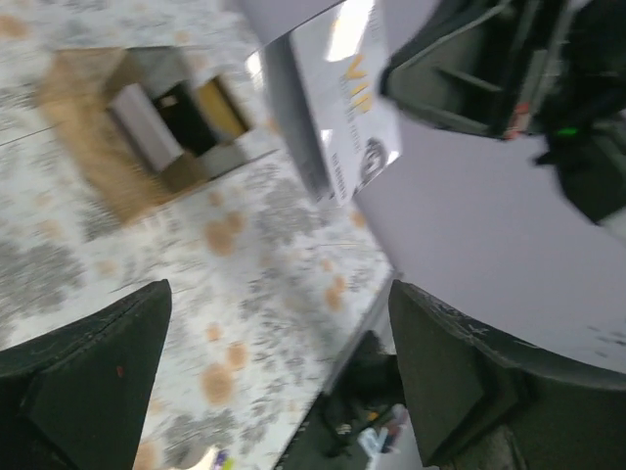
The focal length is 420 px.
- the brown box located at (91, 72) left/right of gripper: left
